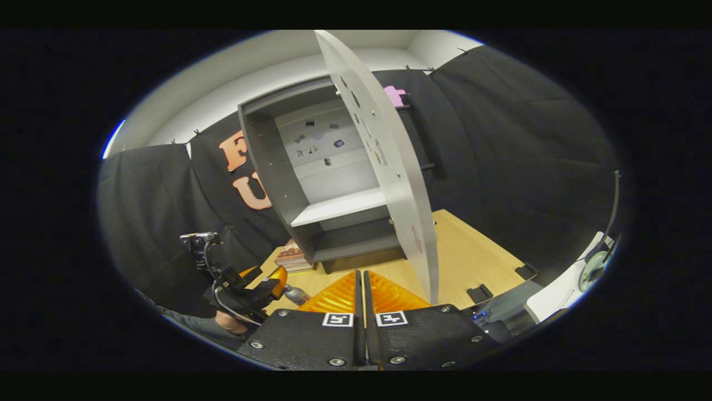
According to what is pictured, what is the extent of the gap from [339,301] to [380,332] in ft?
0.136

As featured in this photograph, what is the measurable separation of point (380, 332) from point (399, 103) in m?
1.158

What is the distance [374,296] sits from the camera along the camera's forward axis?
0.336 ft

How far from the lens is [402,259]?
0.670 meters

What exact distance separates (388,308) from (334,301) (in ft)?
0.108

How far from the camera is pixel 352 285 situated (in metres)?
0.115

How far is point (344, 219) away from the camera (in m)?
1.050

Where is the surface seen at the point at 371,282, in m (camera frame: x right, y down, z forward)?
(0.011, 0.066, 0.123)

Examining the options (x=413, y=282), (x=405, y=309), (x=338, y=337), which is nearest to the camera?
(x=338, y=337)

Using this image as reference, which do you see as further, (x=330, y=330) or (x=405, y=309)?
(x=405, y=309)

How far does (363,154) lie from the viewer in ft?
3.129

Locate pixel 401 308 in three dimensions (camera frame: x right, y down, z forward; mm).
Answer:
(25, 68, 84)

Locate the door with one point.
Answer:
(389, 166)

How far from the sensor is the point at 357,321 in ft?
0.239

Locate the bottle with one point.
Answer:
[297,295]

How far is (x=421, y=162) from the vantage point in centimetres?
99.7

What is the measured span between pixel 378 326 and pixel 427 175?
1046 millimetres

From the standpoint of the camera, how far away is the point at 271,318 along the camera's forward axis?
62 millimetres

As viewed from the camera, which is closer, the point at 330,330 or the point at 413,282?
the point at 330,330
